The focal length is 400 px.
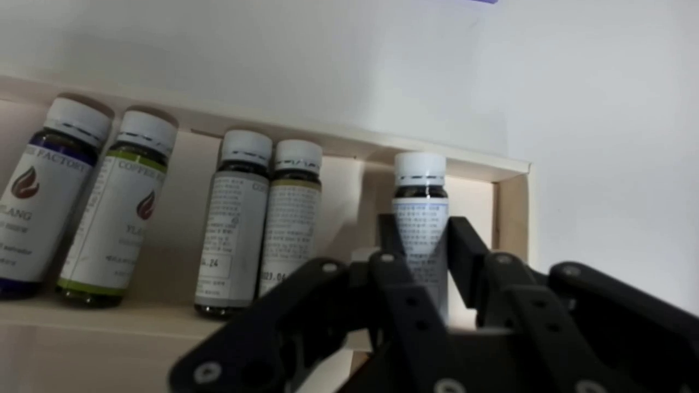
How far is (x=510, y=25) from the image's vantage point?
9.56 inches

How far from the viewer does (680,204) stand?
0.805ft

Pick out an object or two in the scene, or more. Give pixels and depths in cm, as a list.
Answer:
- bottle [420,210]: 16.3 cm
- tray [515,219]: 20.4 cm

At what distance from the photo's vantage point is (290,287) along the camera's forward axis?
0.361 ft

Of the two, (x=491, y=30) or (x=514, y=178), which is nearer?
(x=514, y=178)

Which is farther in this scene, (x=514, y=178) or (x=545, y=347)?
(x=514, y=178)

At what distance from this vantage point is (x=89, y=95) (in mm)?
165

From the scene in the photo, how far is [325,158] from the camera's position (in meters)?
0.202

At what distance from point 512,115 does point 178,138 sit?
0.181 meters

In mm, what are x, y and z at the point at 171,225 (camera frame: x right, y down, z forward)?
(-82, 12, 182)

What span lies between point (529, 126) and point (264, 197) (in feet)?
0.521

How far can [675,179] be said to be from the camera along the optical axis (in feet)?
0.814

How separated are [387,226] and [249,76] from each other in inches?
4.36

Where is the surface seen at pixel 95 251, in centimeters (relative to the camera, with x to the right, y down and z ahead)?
(-9.9, 2.1, 15.4)

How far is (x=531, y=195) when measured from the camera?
0.200 metres

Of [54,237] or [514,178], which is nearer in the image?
[54,237]

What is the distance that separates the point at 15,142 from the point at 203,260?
98 mm

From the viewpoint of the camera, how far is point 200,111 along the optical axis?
17.1 centimetres
